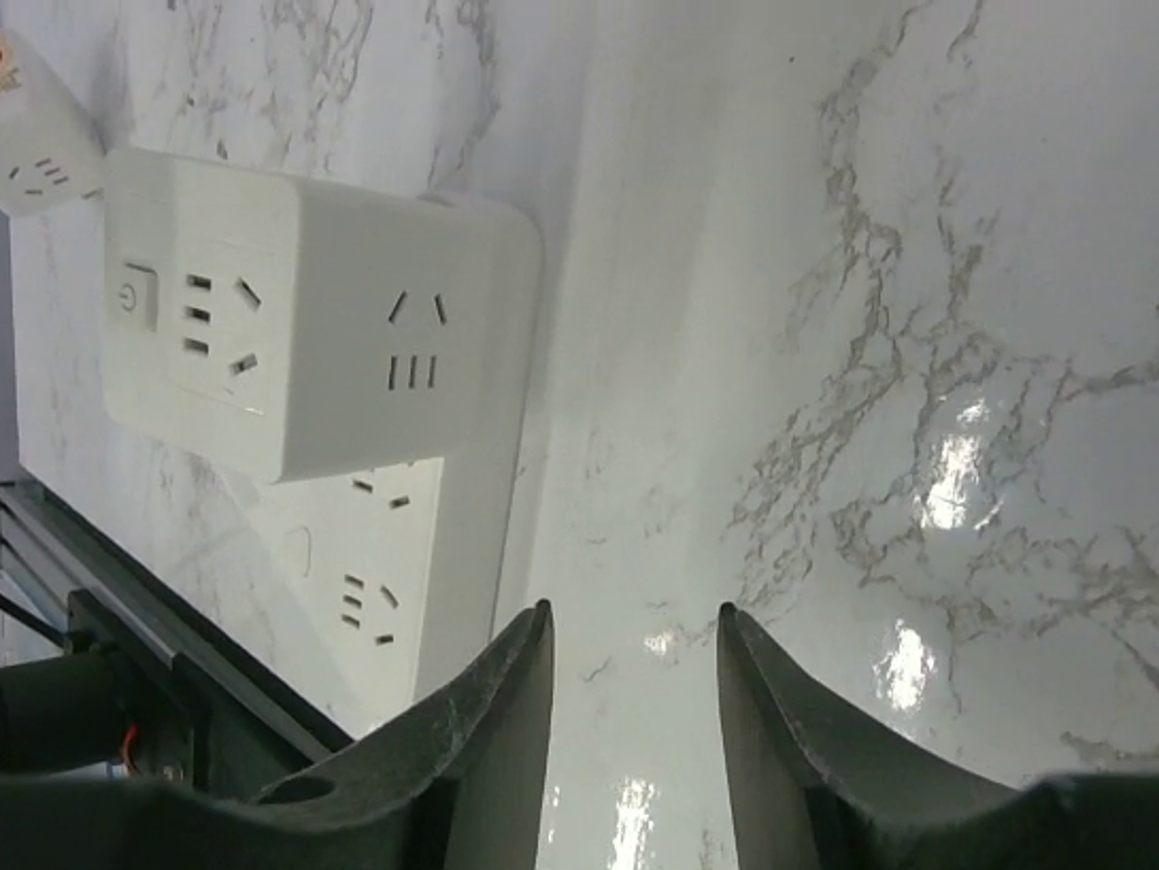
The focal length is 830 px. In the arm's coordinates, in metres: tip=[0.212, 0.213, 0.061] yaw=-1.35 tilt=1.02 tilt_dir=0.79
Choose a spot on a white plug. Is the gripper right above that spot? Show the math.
White plug: pixel (37, 158)
Where the gripper would land: (785, 593)
Gap right in the picture ≈ -0.403 m
Gap up in the picture ≈ 0.184 m
Picture right, in the arm's axes = (cos(yaw), sin(yaw)) = (cos(-1.35), sin(-1.35)) = (0.219, -0.976)
Picture up, in the arm's axes = (-sin(yaw), cos(yaw)) = (0.976, 0.219)
Move = gap right · picture right + gap up · picture up = -0.403 · (0.219, -0.976) + 0.184 · (0.976, 0.219) = (0.091, 0.434) m
Target = tip + move = (0.212, 0.213) + (0.091, 0.434) = (0.303, 0.647) m
Distance to move = √(0.091² + 0.434²) = 0.443 m
Lined up (within 0.02 m)? 0.443 ≥ 0.02, so no
